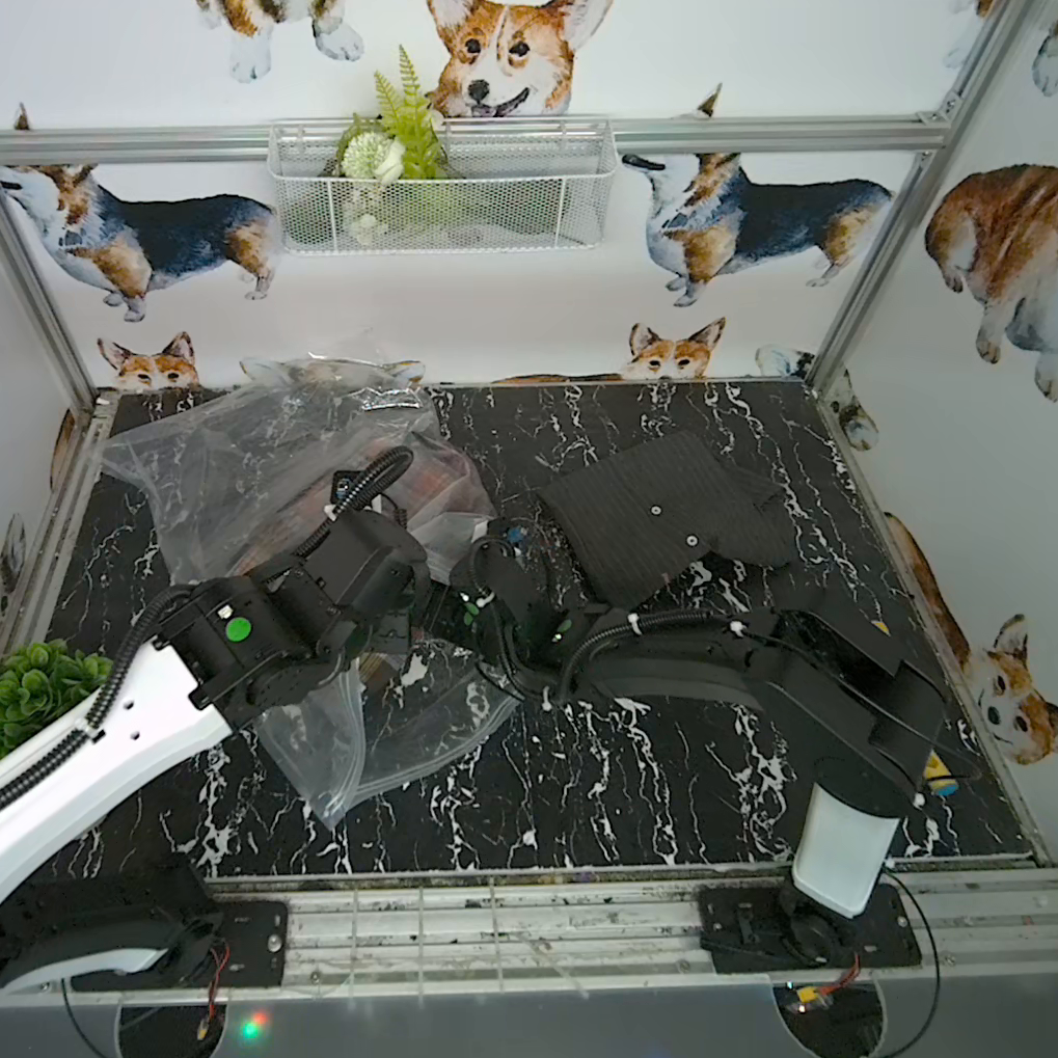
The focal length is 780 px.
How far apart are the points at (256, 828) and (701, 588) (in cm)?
61.1
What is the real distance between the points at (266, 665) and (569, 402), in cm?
86.1
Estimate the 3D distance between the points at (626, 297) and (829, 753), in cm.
80.2
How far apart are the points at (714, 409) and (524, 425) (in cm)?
30.2
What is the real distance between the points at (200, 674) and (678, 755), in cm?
62.8
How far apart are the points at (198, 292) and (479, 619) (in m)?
0.683
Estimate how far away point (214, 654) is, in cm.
46.1
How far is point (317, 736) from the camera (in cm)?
88.5
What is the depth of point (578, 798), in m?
0.844
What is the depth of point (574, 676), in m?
0.658
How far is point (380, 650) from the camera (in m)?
0.632
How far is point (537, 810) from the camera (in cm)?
83.8
